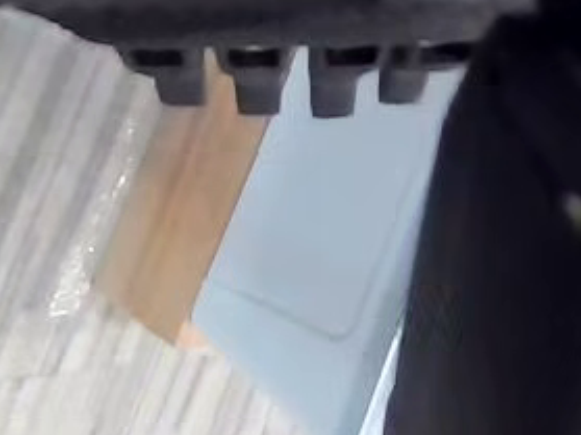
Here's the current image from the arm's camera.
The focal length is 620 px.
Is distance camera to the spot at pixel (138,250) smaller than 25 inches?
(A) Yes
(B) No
(B) No
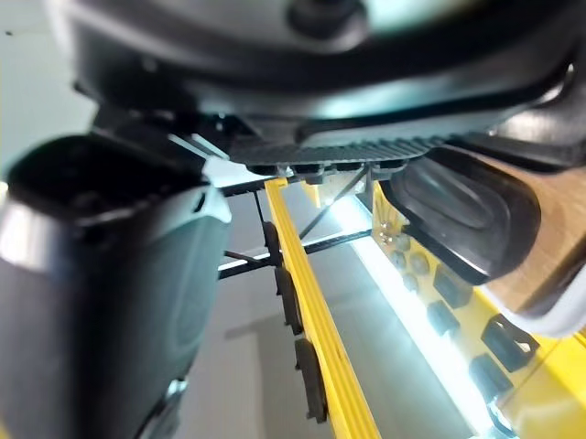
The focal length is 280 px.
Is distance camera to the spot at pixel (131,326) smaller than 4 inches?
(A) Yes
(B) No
(A) Yes
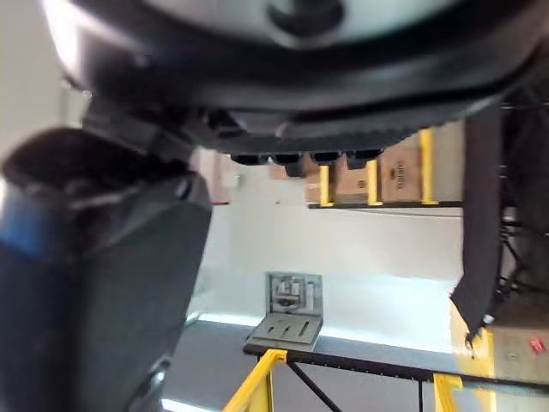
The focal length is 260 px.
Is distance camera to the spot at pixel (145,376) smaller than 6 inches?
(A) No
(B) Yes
(B) Yes
